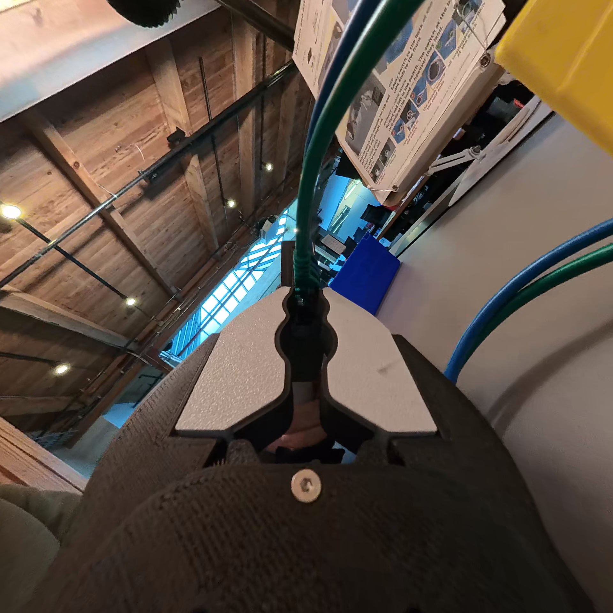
From the viewpoint of this photo, the spot at column 61, row 125 is 2.2 m away.
As far as I can tell, the spot at column 205, row 143 is 3.7 m from the camera.
From where the picture was taken, the spot at column 276, row 15 is about 3.4 m away.
The camera is separated from the spot at column 297, row 8 by 3.5 m.
The spot at column 298, row 395 appears at a camera distance of 0.2 m.
Comparing the spot at column 51, row 528 with the spot at column 132, row 155, the nearer to the camera is the spot at column 51, row 528.
